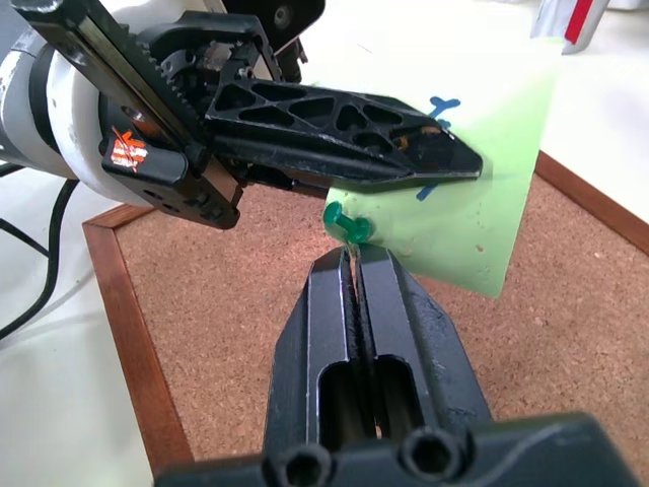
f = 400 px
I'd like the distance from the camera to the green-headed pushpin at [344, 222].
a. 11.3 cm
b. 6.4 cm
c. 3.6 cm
a
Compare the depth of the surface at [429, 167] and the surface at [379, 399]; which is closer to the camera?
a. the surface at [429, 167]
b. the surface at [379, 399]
b
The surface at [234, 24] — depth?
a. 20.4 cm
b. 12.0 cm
b
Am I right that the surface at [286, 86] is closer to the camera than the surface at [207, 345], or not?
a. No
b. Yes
b
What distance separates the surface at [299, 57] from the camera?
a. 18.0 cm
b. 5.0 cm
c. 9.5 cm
a
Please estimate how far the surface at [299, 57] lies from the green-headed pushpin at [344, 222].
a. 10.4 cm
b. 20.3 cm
a
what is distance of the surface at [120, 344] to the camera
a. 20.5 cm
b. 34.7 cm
a
